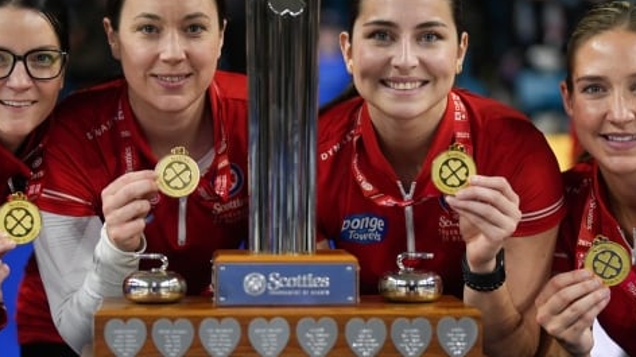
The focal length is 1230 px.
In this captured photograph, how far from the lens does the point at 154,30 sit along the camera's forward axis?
2.52 metres

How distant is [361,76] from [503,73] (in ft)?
19.7

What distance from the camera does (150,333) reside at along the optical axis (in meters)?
2.08

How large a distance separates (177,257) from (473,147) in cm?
68

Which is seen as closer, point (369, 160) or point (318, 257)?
point (318, 257)

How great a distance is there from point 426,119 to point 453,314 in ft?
1.90

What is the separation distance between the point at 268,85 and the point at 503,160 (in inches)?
23.1

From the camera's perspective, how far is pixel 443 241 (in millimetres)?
2598

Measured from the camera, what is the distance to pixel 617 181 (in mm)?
2537

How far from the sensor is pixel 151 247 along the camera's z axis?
2626 millimetres

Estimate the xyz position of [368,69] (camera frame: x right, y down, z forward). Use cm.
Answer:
(10, -22, 245)

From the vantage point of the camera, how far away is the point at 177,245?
103 inches

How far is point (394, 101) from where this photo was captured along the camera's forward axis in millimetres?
2448

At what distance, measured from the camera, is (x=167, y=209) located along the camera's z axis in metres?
2.61

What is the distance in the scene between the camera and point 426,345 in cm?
212

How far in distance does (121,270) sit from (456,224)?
0.73 m

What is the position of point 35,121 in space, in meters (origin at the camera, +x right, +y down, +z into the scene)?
(-0.59, -0.12, 2.55)

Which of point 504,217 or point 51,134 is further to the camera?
point 51,134

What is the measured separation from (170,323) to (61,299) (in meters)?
0.44

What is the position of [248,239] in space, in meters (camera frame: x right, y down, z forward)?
(-0.14, 0.12, 2.50)
